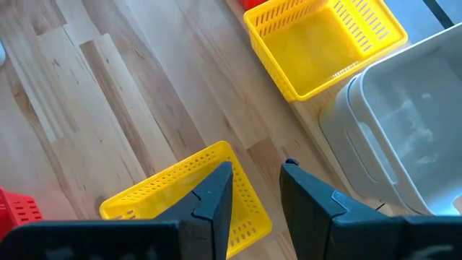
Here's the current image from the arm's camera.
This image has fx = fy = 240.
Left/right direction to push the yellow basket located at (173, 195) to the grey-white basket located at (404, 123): right.
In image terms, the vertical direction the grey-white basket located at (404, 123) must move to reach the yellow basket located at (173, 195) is down.
